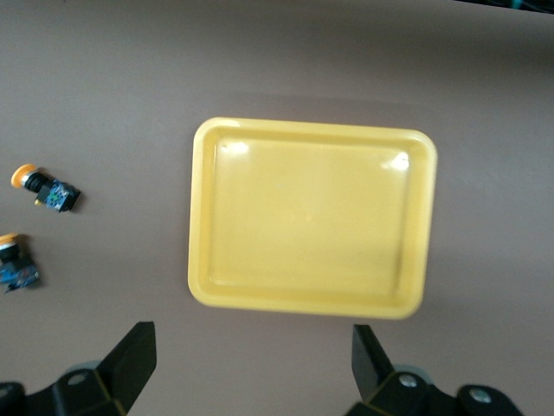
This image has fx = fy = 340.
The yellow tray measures 33.9 cm across.
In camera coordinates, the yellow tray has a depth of 49.4 cm.
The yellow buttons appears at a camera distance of 48.2 cm.
